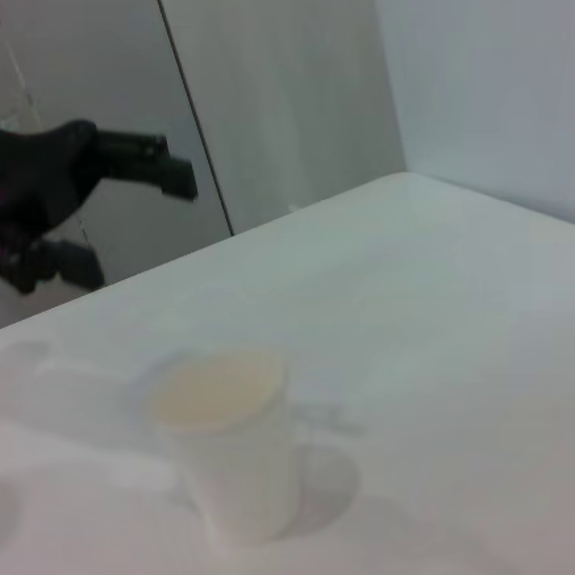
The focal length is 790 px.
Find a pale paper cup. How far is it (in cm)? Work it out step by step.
Pixel: (253, 448)
Endpoints: (214, 356), (238, 545)
Apparent span = √((238 - 214)² + (545 - 356)²) = 191 px
Actual span ≈ 10.0 cm
Depth = focal length · actual span / apparent span = 790 · 10.0 / 191 = 41.4 cm
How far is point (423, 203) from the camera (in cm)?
78.3
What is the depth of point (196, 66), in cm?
214.7
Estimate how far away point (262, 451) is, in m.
0.390
